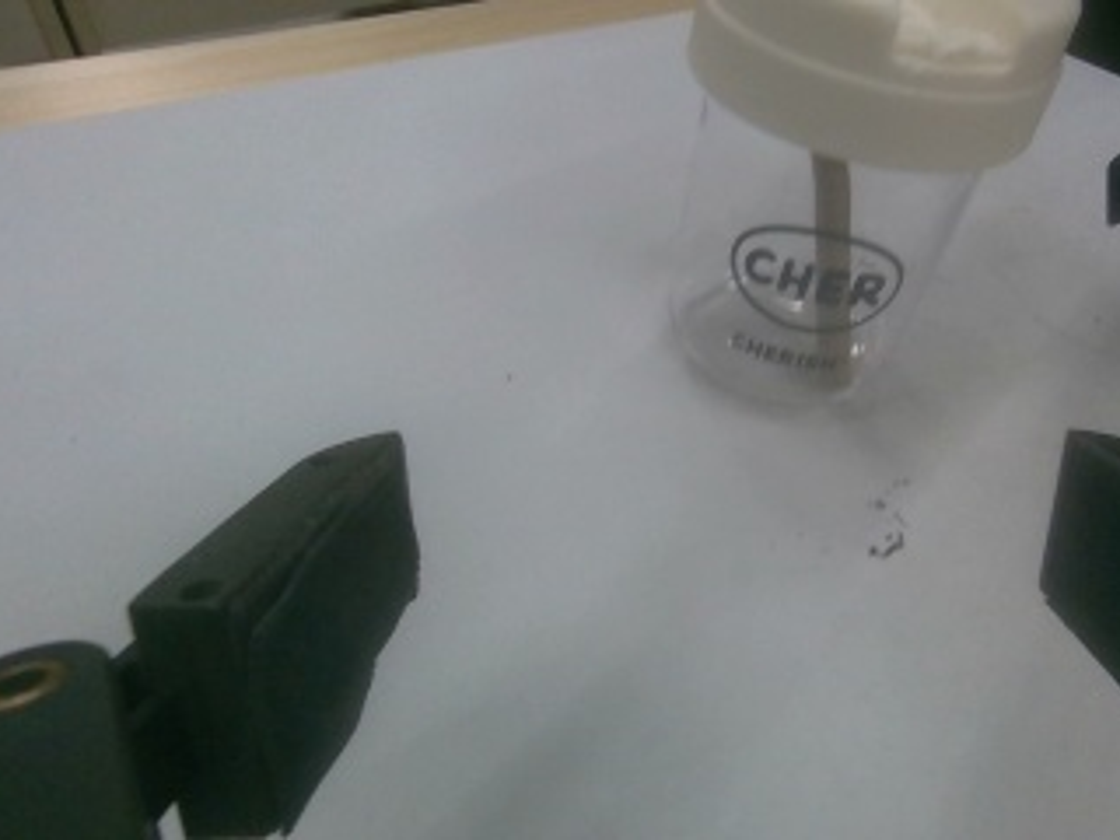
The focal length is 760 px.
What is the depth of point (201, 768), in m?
0.06
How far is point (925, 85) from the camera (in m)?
0.14
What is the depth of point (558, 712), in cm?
15.9
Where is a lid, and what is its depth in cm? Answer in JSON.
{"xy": [897, 82], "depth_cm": 14.3}
